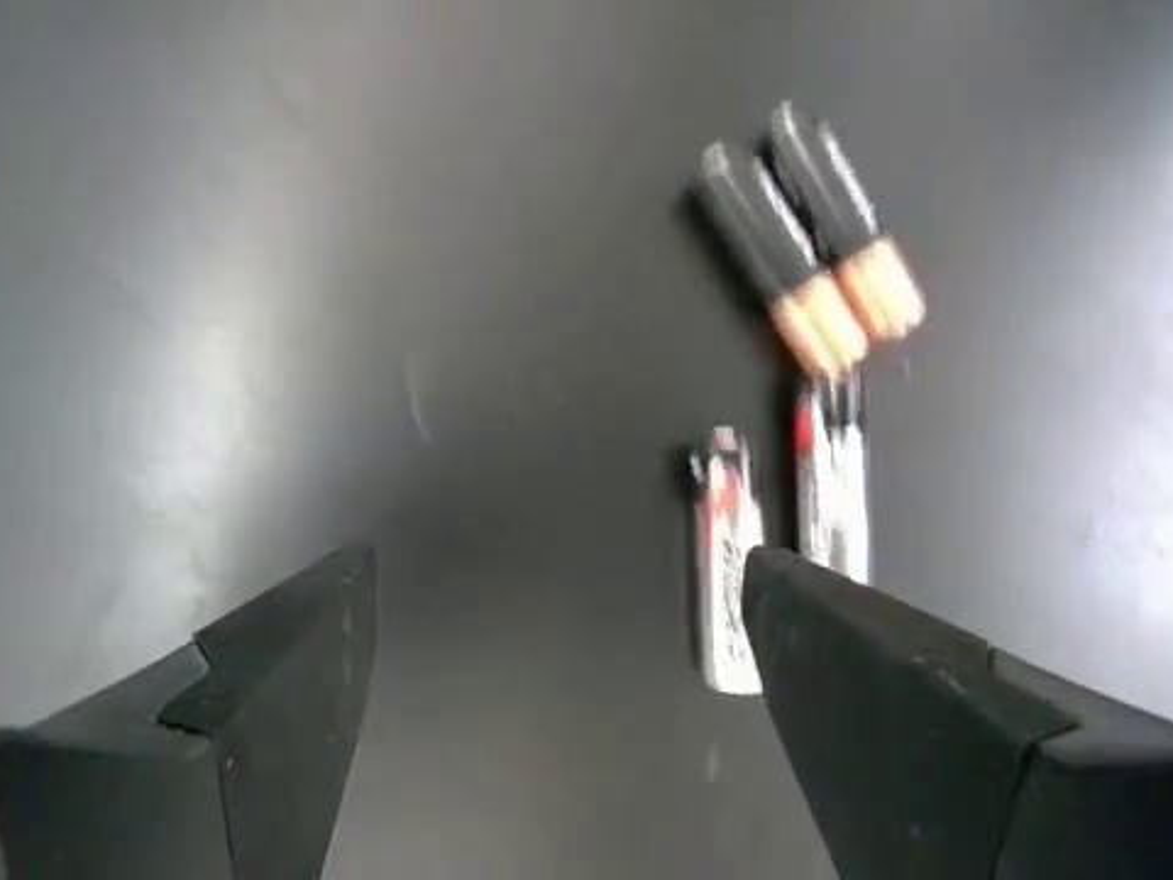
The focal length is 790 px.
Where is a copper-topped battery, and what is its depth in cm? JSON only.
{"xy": [753, 218], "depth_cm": 17.3}
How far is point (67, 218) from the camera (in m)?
0.181
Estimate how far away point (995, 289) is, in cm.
20.4
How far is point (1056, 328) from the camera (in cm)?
20.5
